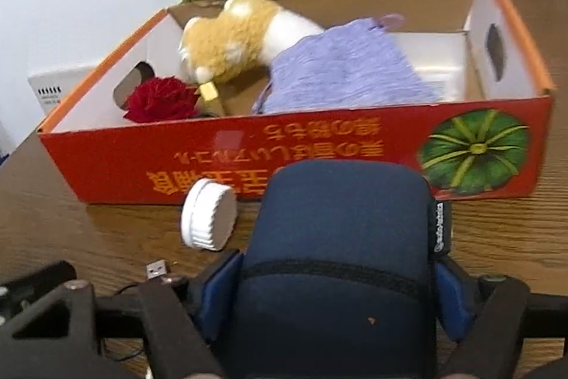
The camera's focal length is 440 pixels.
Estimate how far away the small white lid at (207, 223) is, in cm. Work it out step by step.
Real size ≈ 3.8 cm
Edge pixels: (204, 248), (214, 181)
Size in pixels = √((214 − 204)² + (248 − 181)²) = 68 px
Distance = focal length × real size / size in pixels = 440 × 3.8 / 68 = 24.6 cm
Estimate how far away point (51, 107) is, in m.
1.179
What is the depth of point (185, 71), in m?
0.353
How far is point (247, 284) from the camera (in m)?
0.112
